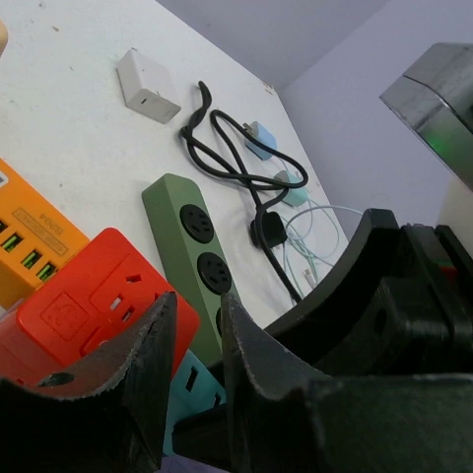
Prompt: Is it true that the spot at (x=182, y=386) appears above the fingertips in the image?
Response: No.

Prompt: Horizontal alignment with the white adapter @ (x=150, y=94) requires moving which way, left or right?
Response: For the white adapter @ (x=150, y=94), it's left.

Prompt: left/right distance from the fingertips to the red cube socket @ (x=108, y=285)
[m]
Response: About 0.033 m to the left.

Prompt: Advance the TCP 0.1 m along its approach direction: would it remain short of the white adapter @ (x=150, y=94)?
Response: yes

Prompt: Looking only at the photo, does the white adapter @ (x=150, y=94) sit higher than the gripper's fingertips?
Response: Yes.

